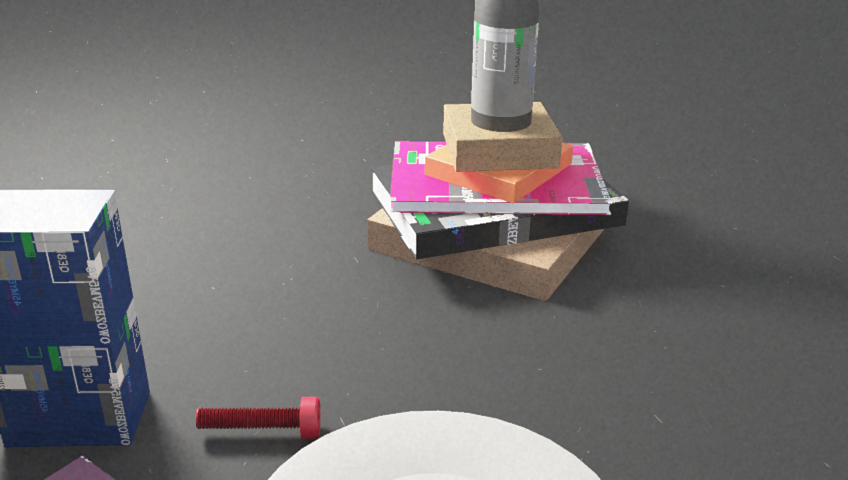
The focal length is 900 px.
How far back from the lens is point (8, 453)?
Answer: 64.8 centimeters.
For this image, determine the depth of the bolt near (265, 418).
Answer: 65.5 centimeters.
With point (592, 479) as zero, what's the depth of point (551, 139)?
Answer: 23.0 centimeters.
